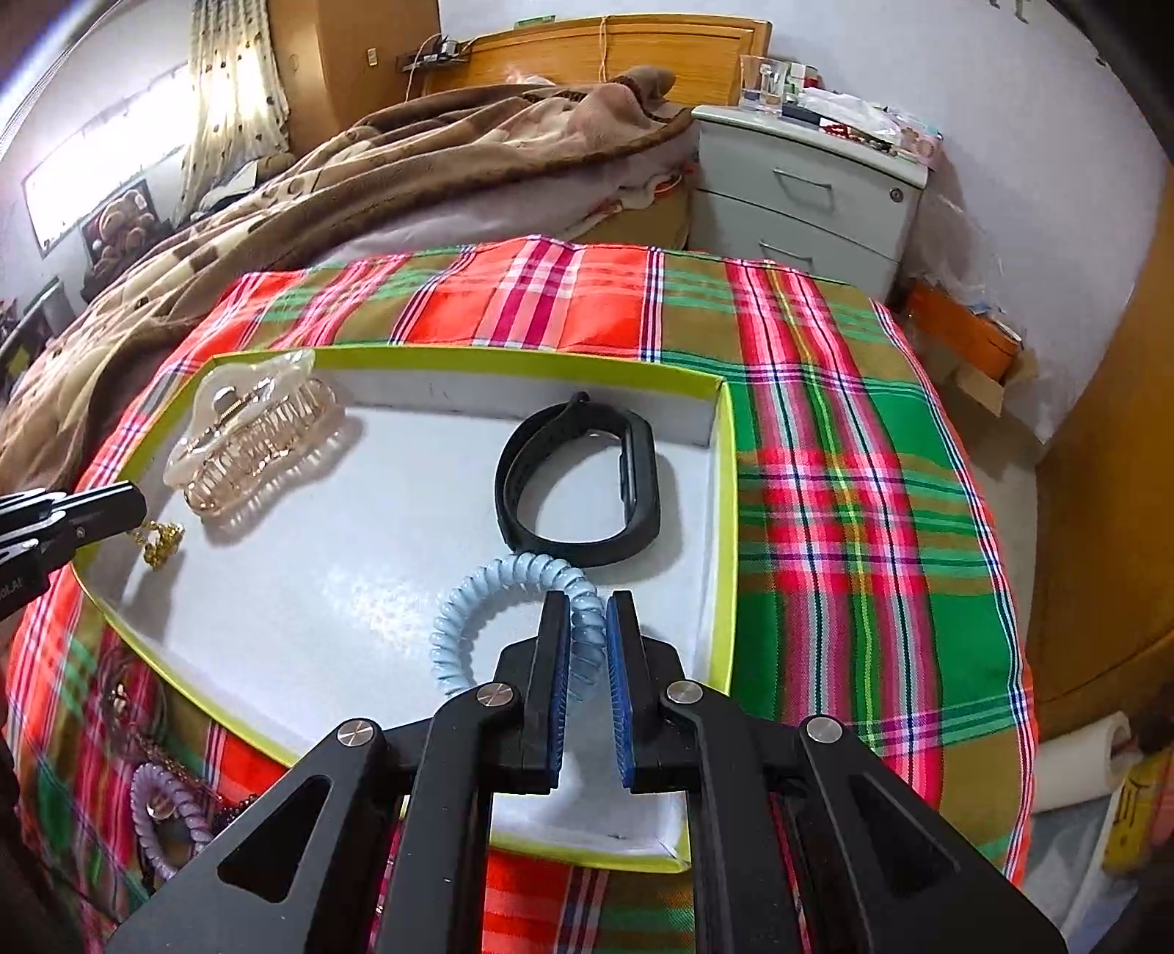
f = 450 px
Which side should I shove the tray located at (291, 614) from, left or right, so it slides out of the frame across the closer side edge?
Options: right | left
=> right
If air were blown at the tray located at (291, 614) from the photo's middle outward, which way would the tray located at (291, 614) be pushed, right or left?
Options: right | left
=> left
